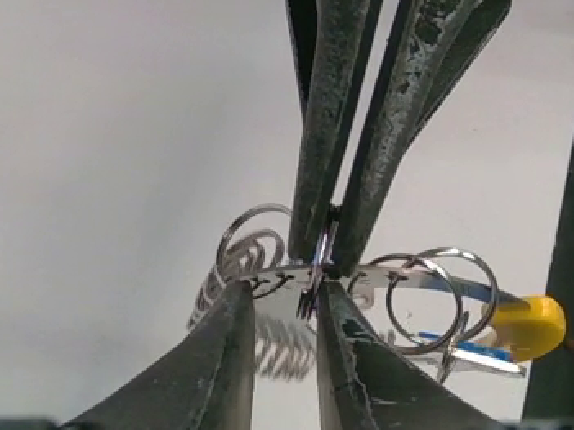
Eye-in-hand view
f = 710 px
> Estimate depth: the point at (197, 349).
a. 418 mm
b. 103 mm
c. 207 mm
b
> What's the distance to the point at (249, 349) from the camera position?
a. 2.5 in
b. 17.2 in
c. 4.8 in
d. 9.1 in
c
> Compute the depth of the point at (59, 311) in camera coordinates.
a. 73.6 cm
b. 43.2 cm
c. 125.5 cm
b
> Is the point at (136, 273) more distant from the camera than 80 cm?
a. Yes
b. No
b
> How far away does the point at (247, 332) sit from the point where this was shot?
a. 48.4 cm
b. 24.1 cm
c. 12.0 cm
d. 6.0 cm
c
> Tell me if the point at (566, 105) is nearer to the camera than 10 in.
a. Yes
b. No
b
